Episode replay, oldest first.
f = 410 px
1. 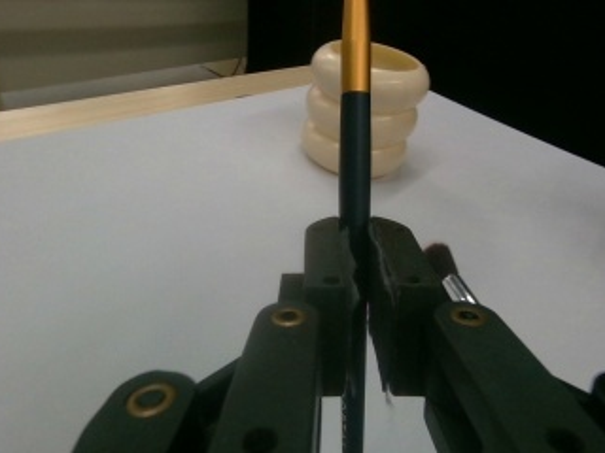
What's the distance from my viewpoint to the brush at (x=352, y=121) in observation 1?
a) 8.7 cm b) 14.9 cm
a)
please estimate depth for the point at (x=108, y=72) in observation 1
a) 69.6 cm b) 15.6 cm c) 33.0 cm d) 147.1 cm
d)
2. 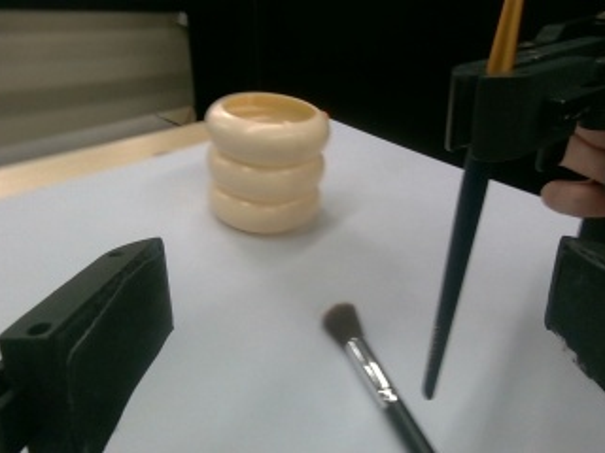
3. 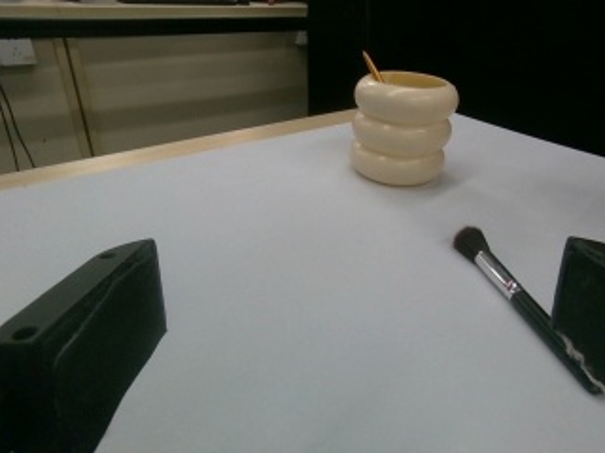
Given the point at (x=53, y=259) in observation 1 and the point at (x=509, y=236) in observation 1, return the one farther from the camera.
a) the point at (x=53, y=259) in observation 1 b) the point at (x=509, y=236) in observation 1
b)
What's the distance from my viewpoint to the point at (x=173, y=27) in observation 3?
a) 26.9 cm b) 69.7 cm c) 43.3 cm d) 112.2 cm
d)
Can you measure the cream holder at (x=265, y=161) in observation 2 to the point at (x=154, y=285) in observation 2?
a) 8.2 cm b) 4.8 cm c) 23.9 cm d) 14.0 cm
c)
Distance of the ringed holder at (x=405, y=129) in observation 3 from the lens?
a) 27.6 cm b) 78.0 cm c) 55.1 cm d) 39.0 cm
d)
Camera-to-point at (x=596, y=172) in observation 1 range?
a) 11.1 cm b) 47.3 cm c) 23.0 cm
b)
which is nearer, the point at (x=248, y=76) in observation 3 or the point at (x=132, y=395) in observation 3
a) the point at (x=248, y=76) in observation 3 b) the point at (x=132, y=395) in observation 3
b)
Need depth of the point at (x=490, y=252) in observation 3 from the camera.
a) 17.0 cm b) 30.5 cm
b)
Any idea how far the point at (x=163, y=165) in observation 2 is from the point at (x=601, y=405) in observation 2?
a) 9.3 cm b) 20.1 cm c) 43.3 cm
c)
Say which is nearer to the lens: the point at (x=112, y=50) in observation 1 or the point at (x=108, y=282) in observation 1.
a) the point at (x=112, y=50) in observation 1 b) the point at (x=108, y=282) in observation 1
b)
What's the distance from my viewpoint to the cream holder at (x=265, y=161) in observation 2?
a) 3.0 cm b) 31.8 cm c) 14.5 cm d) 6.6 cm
b)
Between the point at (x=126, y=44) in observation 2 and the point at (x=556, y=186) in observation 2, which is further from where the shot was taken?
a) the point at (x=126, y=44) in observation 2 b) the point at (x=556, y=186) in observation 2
a)
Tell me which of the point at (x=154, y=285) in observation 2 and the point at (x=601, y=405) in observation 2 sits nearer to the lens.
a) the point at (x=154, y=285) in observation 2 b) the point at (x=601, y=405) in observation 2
a)
